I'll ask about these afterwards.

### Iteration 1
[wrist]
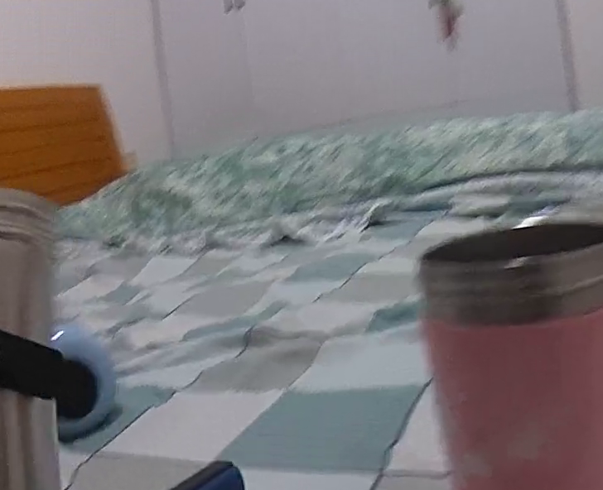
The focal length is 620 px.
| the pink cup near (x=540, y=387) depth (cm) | 18 |
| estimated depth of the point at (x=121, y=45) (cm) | 255 |
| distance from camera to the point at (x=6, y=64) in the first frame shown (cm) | 199 |

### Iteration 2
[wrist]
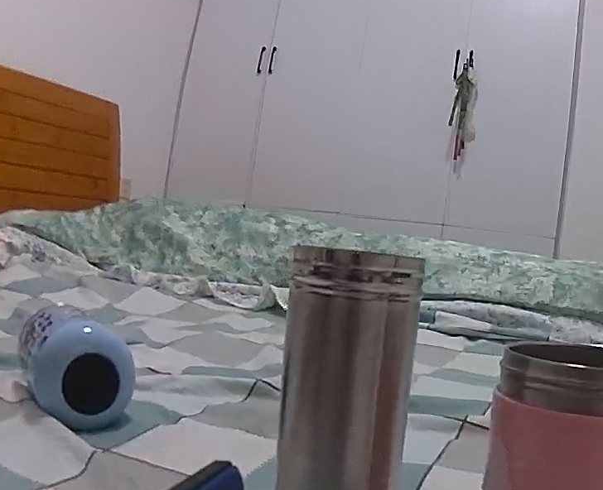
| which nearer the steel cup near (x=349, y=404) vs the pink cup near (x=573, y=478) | pink cup |
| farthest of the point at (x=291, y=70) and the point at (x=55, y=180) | point at (x=291, y=70) |
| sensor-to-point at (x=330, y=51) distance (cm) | 257 |
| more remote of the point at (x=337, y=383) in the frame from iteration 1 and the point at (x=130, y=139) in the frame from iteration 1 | point at (x=130, y=139) in the frame from iteration 1 |
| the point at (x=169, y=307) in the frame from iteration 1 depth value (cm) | 76 |
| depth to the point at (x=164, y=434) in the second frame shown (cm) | 43 |
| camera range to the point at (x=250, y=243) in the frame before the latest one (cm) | 112 |
